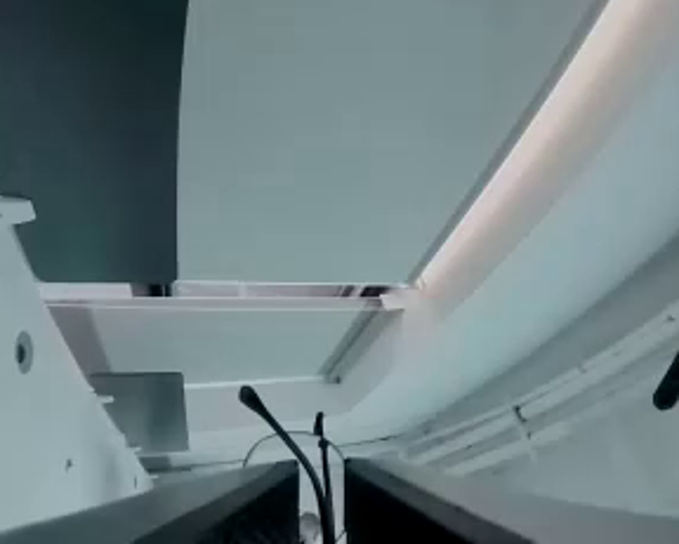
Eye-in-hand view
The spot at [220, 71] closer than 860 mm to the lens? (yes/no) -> Yes.
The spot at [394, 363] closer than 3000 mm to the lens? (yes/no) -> Yes.
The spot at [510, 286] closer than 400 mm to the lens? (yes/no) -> No.
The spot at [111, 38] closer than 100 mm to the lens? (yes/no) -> No.
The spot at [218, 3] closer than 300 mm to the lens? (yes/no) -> No.
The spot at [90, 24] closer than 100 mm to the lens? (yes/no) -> No.
